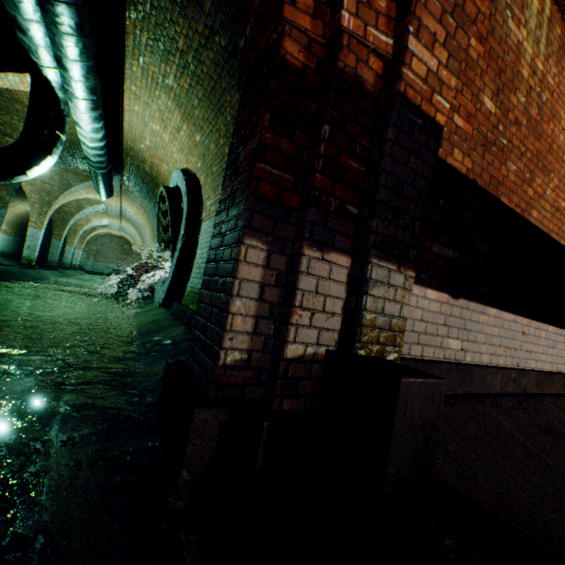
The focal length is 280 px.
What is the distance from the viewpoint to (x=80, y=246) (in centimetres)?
2567

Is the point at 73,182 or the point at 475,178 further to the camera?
the point at 73,182

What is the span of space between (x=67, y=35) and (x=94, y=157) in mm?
4340

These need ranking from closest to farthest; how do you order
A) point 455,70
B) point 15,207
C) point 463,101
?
point 455,70 < point 463,101 < point 15,207

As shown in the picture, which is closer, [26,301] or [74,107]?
[74,107]

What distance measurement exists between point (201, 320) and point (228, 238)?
1.89ft

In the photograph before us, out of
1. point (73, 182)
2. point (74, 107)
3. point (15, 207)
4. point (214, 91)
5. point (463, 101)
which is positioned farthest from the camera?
point (15, 207)

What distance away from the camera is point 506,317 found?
2.90 metres

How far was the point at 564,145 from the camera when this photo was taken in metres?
3.50

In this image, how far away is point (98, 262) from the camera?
3075 centimetres

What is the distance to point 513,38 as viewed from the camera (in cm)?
277

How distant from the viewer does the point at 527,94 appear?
296cm

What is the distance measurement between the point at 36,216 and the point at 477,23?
53.5 ft

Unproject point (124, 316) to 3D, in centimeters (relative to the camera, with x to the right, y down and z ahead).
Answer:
(-350, 76, 628)

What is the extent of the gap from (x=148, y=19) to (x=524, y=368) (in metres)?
6.70

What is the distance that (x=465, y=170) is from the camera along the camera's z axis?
95.9 inches

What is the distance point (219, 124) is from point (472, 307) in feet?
14.2

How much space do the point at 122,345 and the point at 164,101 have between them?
15.5ft

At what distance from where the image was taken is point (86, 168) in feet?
35.3

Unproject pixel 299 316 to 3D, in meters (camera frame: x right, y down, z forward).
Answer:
(0.09, 0.18, 1.52)

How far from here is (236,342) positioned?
1510 millimetres

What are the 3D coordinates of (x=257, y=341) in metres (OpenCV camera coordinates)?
(-0.14, 0.33, 1.57)

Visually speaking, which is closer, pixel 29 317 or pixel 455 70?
pixel 455 70
